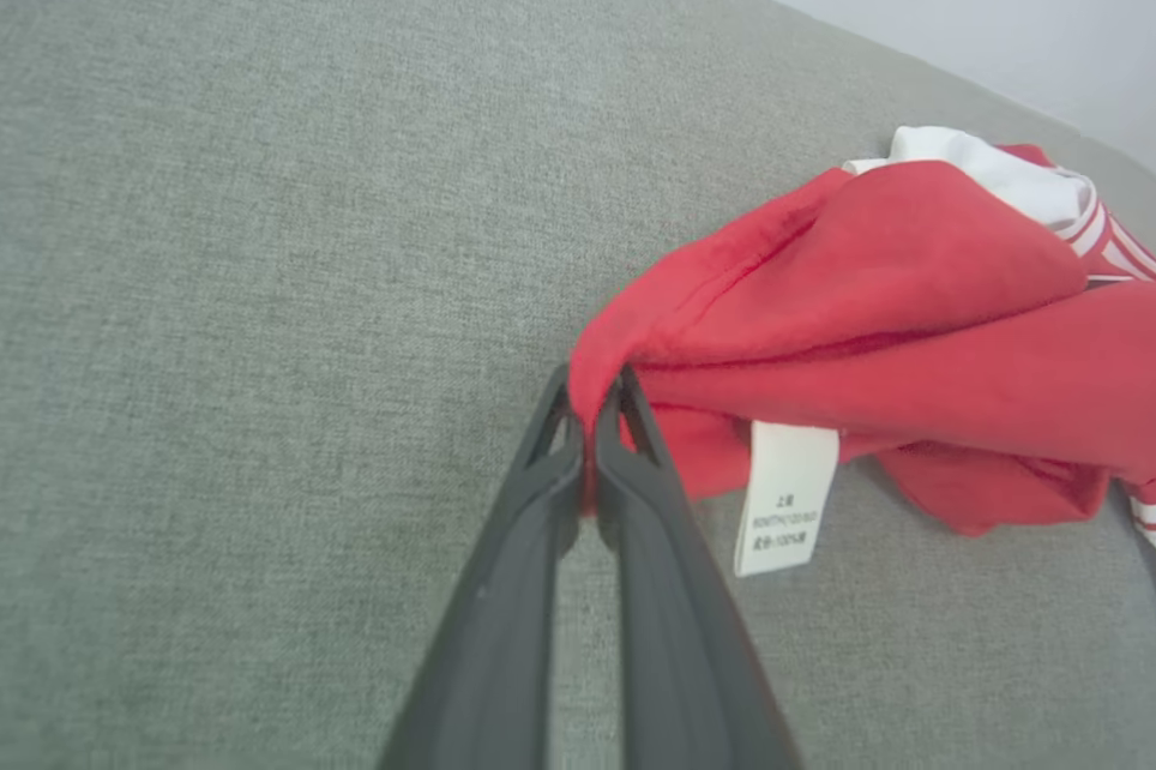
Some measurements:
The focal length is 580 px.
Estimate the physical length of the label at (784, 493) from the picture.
3.4 cm
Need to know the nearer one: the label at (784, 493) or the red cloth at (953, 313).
the label
